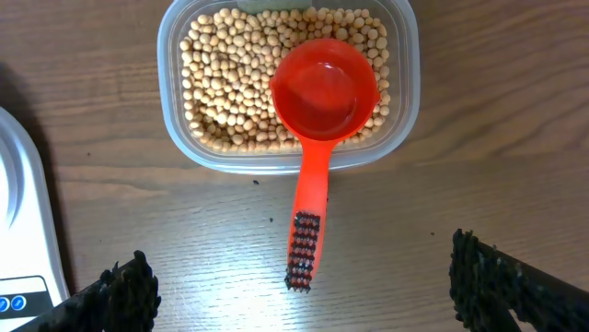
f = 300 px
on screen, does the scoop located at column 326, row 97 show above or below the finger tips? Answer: Above.
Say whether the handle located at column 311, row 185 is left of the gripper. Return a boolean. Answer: False
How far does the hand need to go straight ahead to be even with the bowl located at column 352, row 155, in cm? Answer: Roughly 11.1 cm.
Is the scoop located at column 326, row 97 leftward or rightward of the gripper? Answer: Right.
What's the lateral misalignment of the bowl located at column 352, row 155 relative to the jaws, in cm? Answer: 4.0 cm to the right.
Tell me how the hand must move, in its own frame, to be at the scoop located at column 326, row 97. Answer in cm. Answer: 2.2 cm to the right; 3.0 cm up; 12.3 cm forward.
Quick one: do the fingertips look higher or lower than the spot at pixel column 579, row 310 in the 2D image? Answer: Higher.
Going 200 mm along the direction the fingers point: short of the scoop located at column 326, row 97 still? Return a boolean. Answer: False
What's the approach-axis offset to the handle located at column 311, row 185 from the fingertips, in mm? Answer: Roughly 90 mm.
